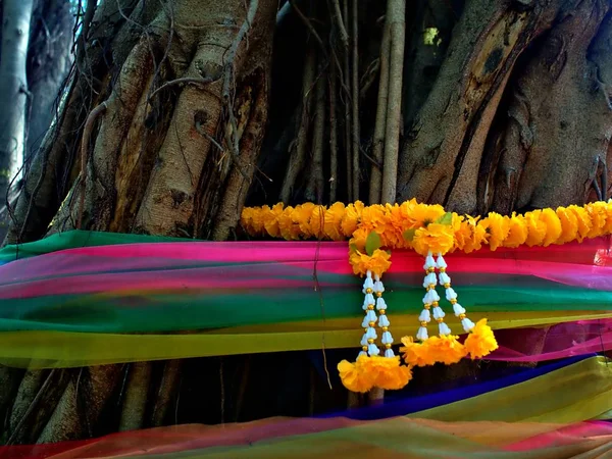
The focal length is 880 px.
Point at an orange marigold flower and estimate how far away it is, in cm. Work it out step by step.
Pixel: (434, 239)
Edge pixels: (412, 243), (453, 236)
Span in the image = sqrt((453 - 412)**2 + (243 - 236)**2) = 42 px
Actual span ~ 5.5 cm
Distance from the camera = focal length * actual span / span in the image = 880 * 5.5 / 42 = 115.2 cm
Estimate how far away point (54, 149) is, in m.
1.489
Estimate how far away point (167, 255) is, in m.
1.218
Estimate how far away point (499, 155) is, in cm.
148.4
